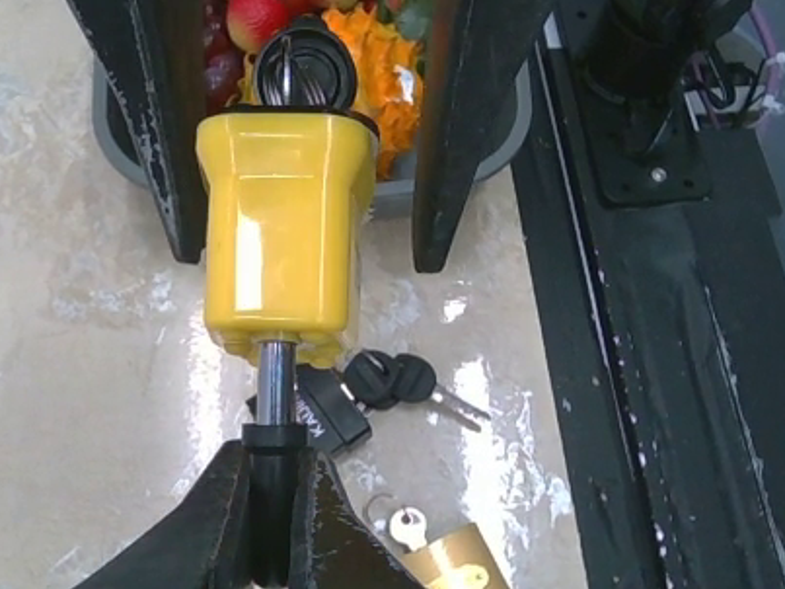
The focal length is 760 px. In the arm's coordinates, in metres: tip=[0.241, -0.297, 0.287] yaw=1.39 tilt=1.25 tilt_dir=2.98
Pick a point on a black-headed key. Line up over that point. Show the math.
Black-headed key: at (417, 385)
Where the gripper would land: (278, 467)
Offset right in the image ≈ 0.053 m
Offset up in the image ≈ 0.109 m
Image right, in the arm's axes = (cos(yaw), sin(yaw)) = (cos(1.39), sin(1.39)) = (0.180, 0.984)
Image up, in the arm's axes = (-sin(yaw), cos(yaw)) = (-0.984, 0.180)
Move = offset right * image right + offset up * image up = 0.053 * (0.180, 0.984) + 0.109 * (-0.984, 0.180) = (-0.098, 0.072) m
New position = tip + move = (0.241, -0.297) + (-0.098, 0.072) = (0.143, -0.225) m
Distance to move = sqrt((-0.098)^2 + 0.072^2) = 0.122 m
Already lined up (within 0.02 m)? 0.122 >= 0.02, so no
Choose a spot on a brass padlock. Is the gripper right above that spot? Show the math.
Brass padlock: at (456, 568)
Where the gripper would land: (278, 467)
Offset right in the image ≈ 0.067 m
Offset up in the image ≈ 0.009 m (as if seen from straight overhead; perspective puts the point's pixel below the landing spot)
Image right, in the arm's axes = (cos(yaw), sin(yaw)) = (cos(1.39), sin(1.39)) = (0.180, 0.984)
Image up, in the arm's axes = (-sin(yaw), cos(yaw)) = (-0.984, 0.180)
Move = offset right * image right + offset up * image up = 0.067 * (0.180, 0.984) + 0.009 * (-0.984, 0.180) = (0.003, 0.068) m
New position = tip + move = (0.241, -0.297) + (0.003, 0.068) = (0.244, -0.229) m
Distance to move = sqrt(0.003^2 + 0.068^2) = 0.068 m
Lined up (within 0.02 m)? 0.068 >= 0.02, so no
